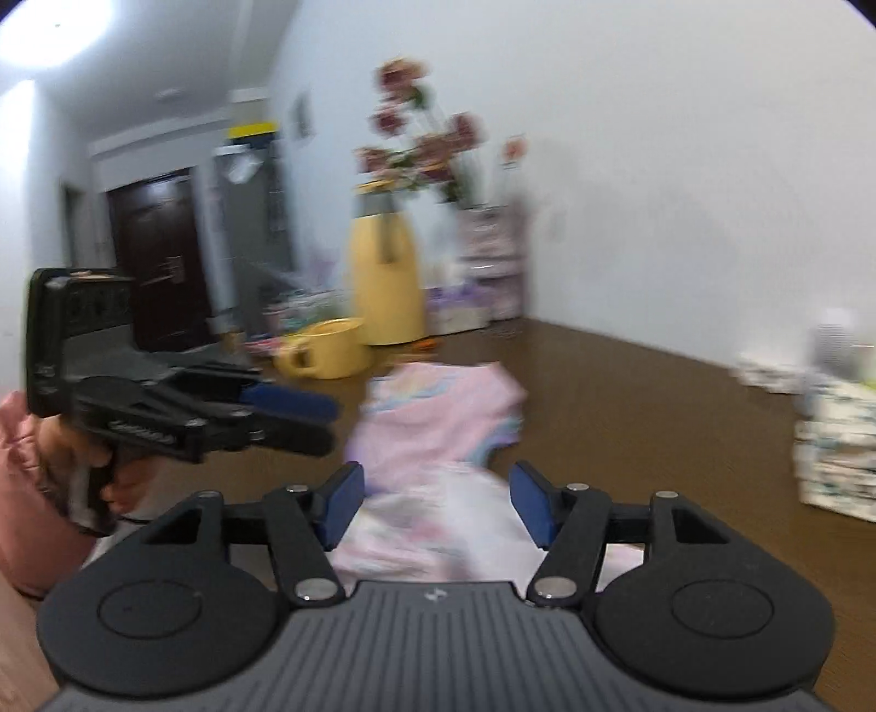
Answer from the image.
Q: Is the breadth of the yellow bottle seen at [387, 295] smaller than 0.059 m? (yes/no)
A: no
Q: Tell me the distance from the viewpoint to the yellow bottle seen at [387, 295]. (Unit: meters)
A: 0.748 m
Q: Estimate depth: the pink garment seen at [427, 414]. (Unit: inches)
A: 17.6 in
